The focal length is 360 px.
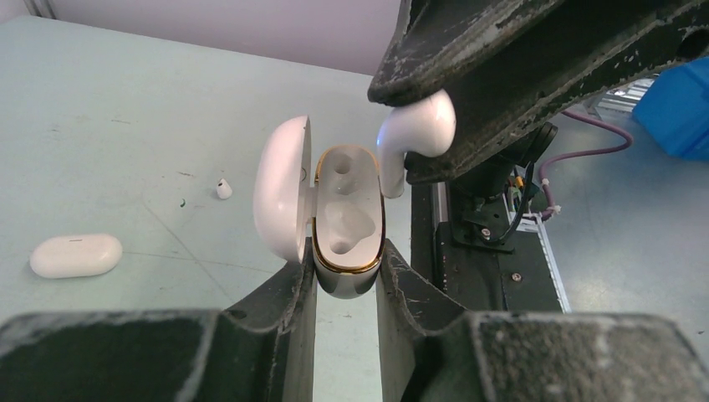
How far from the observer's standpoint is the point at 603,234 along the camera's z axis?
437 millimetres

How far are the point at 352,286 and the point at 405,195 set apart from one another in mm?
339

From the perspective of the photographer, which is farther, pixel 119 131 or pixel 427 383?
pixel 119 131

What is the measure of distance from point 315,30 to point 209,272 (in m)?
0.491

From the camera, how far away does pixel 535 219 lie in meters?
0.440

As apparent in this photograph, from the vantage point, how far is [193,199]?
393 millimetres

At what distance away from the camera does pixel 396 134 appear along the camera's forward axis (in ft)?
0.249

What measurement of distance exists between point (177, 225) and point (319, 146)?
20.5 centimetres

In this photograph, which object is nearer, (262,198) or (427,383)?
(427,383)

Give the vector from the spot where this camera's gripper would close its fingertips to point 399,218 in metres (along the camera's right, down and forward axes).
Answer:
(0.051, 0.001, 0.266)

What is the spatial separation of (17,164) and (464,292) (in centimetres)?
50.1

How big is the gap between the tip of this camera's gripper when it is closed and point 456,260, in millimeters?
258

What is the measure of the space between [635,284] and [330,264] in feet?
1.402

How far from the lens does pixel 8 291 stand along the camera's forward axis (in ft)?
0.982

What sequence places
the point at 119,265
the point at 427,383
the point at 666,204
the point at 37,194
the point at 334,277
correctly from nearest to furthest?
1. the point at 427,383
2. the point at 334,277
3. the point at 119,265
4. the point at 37,194
5. the point at 666,204

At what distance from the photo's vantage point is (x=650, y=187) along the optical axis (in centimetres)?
51.7

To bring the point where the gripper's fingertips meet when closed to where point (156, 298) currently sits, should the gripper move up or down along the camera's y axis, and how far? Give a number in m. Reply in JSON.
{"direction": "down", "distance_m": 0.067}

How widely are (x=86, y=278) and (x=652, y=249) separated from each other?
1.993 feet

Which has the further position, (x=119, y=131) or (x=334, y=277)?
(x=119, y=131)

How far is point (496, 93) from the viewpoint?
8.6cm

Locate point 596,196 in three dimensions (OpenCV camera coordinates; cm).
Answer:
(32.7, -0.8, 48.7)

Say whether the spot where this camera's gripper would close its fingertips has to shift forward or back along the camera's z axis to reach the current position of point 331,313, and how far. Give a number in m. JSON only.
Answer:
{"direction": "forward", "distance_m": 0.175}

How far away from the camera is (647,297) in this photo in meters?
0.378

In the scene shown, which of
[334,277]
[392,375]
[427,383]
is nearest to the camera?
[427,383]

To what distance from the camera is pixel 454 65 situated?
0.071 metres

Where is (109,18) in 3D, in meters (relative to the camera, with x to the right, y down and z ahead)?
(-0.459, -0.340, 0.661)

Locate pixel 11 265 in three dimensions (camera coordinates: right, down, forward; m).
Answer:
(-0.305, 0.056, 0.315)
